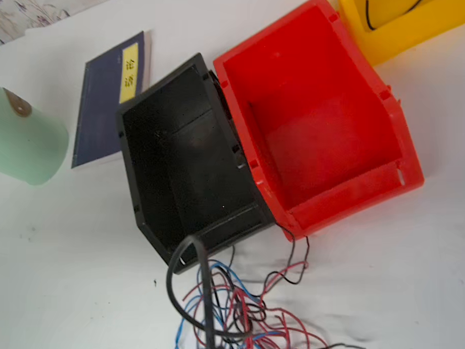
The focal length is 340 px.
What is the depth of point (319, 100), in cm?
36.8
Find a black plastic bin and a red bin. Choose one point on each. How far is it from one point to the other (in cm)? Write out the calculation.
Black plastic bin: pixel (188, 172), depth ≈ 41.4 cm
Red bin: pixel (316, 113), depth ≈ 36.5 cm
Offset in the image plane ≈ 15.1 cm
Depth offset = 41.4 - 36.5 = 4.9 cm
Total distance = sqrt(offset in the image plane^2 + depth offset^2) = sqrt(15.1^2 + 4.9^2) = 15.9 cm
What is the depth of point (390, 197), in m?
0.282
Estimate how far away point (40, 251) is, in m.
0.489
